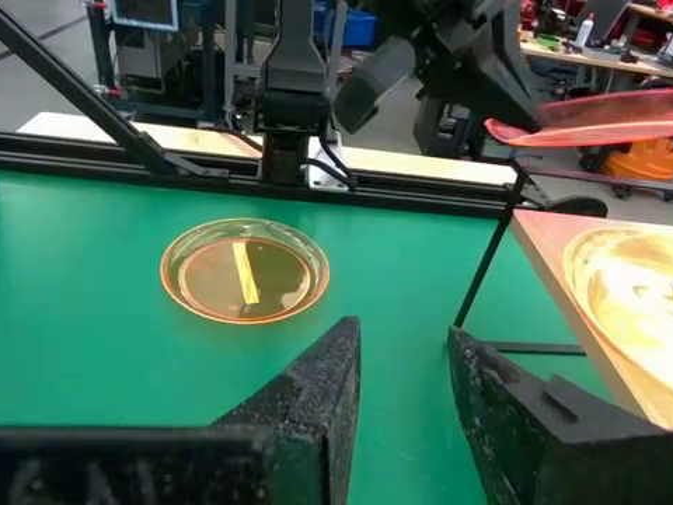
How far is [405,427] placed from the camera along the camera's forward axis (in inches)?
13.01

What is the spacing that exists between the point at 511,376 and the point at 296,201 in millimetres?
504

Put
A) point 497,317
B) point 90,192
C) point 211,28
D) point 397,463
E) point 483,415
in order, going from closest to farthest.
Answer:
point 483,415 → point 397,463 → point 497,317 → point 90,192 → point 211,28

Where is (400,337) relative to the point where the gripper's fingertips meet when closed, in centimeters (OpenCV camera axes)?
(4.3, 5.7, 29.4)

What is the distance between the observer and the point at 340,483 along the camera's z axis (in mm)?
75

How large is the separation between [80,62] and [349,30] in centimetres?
187.3

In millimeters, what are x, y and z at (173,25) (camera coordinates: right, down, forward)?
(-798, -1110, 2244)

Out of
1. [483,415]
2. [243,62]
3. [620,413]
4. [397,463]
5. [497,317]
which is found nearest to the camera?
[620,413]

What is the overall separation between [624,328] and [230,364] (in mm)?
268

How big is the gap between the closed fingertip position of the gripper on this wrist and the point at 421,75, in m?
0.22

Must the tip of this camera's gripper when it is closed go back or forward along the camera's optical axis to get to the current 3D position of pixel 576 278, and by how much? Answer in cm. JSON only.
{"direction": "forward", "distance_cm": 14.9}

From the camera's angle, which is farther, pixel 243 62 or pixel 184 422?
pixel 243 62

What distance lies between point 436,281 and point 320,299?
0.13 metres

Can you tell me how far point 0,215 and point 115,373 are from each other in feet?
0.82

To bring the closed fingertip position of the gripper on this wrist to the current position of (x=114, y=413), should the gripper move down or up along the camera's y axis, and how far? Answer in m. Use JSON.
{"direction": "down", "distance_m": 0.089}

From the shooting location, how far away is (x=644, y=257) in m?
0.29

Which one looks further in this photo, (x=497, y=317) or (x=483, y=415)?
(x=497, y=317)

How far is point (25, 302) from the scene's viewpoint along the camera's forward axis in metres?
0.38

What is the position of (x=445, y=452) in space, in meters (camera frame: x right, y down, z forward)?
(0.078, 0.143, 0.318)

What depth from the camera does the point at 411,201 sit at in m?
0.58

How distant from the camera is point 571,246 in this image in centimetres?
28.7

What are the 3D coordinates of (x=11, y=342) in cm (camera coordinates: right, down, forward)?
(-24.1, 6.7, 34.3)

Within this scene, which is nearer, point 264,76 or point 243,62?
point 264,76

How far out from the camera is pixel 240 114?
2.79 meters

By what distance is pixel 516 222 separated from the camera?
309 mm

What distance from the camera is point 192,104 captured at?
8.762 ft

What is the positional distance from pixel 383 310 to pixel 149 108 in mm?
2519
